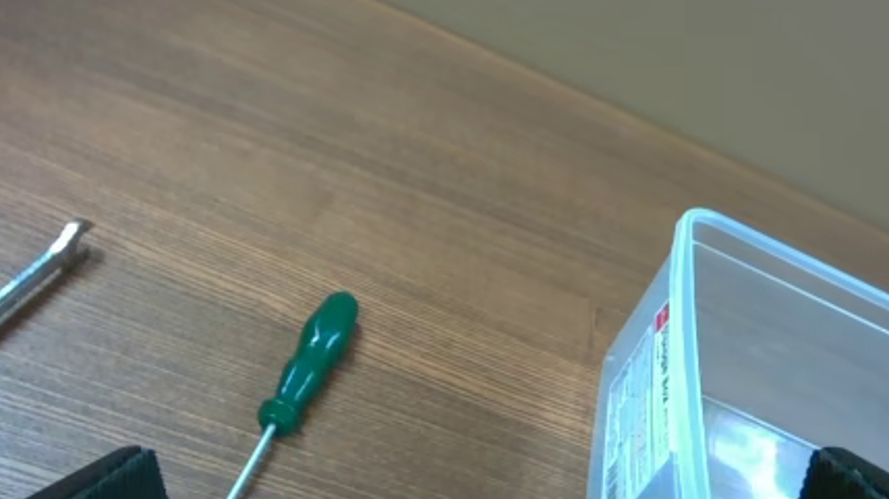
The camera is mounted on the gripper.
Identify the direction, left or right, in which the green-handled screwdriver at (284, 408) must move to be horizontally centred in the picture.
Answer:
Right.
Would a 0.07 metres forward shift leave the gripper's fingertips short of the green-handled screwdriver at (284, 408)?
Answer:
Yes.
